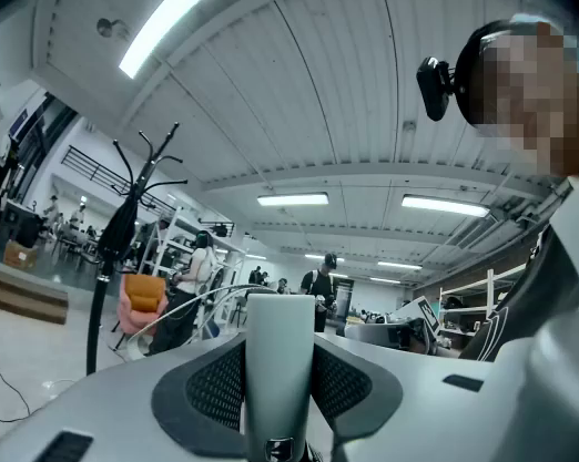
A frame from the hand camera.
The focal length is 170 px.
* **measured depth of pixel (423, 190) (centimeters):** 203
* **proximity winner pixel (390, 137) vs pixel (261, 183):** pixel (390, 137)
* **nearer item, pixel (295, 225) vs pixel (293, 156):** pixel (293, 156)
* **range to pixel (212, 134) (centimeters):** 198
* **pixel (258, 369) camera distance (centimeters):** 7
